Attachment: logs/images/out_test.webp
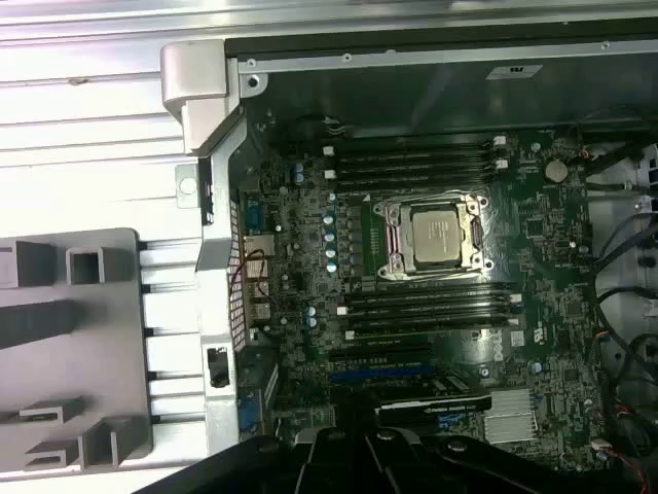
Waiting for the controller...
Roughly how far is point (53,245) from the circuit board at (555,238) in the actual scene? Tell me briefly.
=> Close to 0.452 meters.
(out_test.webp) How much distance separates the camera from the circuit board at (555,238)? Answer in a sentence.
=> The circuit board at (555,238) sits about 0.361 meters away.
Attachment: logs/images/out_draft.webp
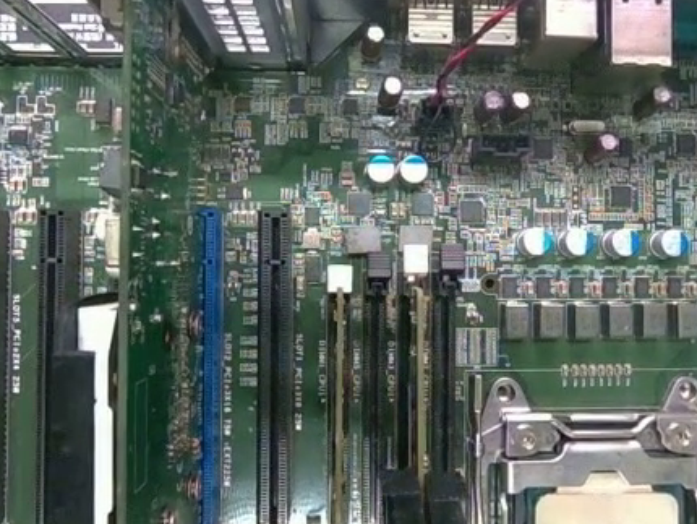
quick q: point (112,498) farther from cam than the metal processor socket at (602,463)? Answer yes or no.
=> No
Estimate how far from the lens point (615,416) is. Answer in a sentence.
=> It's 0.186 meters away.
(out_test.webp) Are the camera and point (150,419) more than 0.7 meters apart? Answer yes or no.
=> No
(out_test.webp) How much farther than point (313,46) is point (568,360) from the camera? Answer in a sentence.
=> Point (568,360) sits 0.148 meters further back.
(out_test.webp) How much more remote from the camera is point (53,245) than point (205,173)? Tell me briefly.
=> Close to 0.143 meters.
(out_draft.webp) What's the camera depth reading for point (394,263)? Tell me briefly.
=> About 0.187 meters from the camera.
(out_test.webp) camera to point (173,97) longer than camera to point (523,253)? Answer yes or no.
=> No
